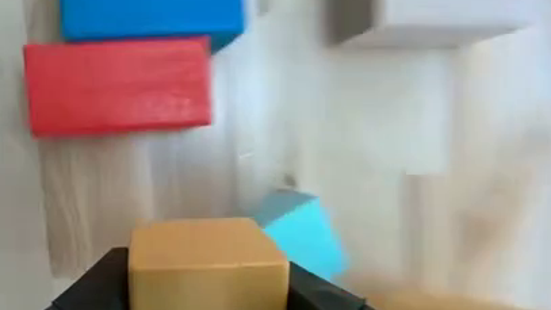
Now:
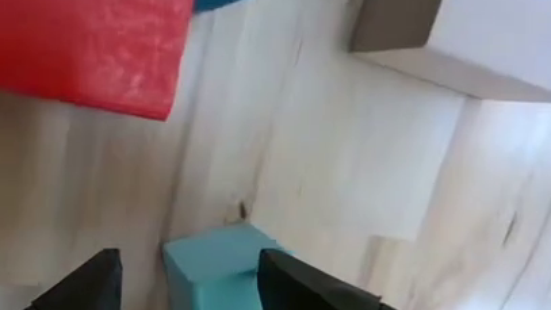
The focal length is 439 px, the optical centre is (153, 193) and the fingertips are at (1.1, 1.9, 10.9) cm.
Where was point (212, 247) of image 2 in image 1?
[271, 208]
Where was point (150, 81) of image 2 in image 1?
[194, 102]
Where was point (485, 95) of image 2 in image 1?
[457, 44]
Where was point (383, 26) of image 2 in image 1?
[345, 21]
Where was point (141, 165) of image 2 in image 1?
[206, 162]
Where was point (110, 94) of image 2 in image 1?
[172, 115]
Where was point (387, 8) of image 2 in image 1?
[348, 8]
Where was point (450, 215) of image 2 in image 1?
[471, 145]
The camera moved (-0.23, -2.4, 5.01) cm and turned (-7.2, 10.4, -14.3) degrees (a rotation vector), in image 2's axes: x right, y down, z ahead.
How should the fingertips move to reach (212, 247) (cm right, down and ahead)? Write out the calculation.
Match in image 1: (271, 208)
Lens distortion: small
Without the rotation = (271, 208) rotated by (7.2, -10.4, 14.3) degrees = (189, 172)
Shift in y = 172 − 247 = -75 px
Pixels from centre = 172 − 193 = -21 px
Depth = (focal length × move down − pixels from centre × move ahead) ÷ shift = (439 × (-2.4) − (-21) × 5.01) ÷ (-75) = (-1053.6 − (-105.21)) ÷ (-75) = -948.39 ÷ (-75) = 12.6 cm
Right of the camera = (x − centre x) × depth ÷ focal length = (212 − 153) × 12.6 ÷ 439 = 1.7 cm
Down from the camera = (y − centre y) × depth ÷ focal length = (247 − 193) × 12.6 ÷ 439 = 1.5 cm
Offset = (right, down, depth) − fingertips = (1.7, 1.5, 12.6) − (1.1, 1.9, 10.9) = (0.6, -0.4, 1.7) cm
Between the fingers? no
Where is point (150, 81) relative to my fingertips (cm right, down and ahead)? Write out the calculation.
Match in image 1: (194, 102)
Lens distortion: small
Without the rotation = (194, 102) rotated by (7.2, -10.4, 14.3) degrees = (144, 47)
Shift in y = 47 − 81 = -34 px
Pixels from centre = 47 − 193 = -146 px
Depth = (focal length × move down − pixels from centre × move ahead) ÷ shift = (439 × (-2.4) − (-146) × 5.01) ÷ (-34) = (-1053.6 − (-731.46)) ÷ (-34) = -322.14 ÷ (-34) = 9.5 cm
Right of the camera = (x − centre x) × depth ÷ focal length = (150 − 153) × 9.5 ÷ 439 = -0.1 cm
Down from the camera = (y − centre y) × depth ÷ focal length = (81 − 193) × 9.5 ÷ 439 = -2.4 cm
Offset = (right, down, depth) − fingertips = (-0.1, -2.4, 9.5) − (1.1, 1.9, 10.9) = (-1.2, -4.3, -1.4) cm
Between the fingers? no
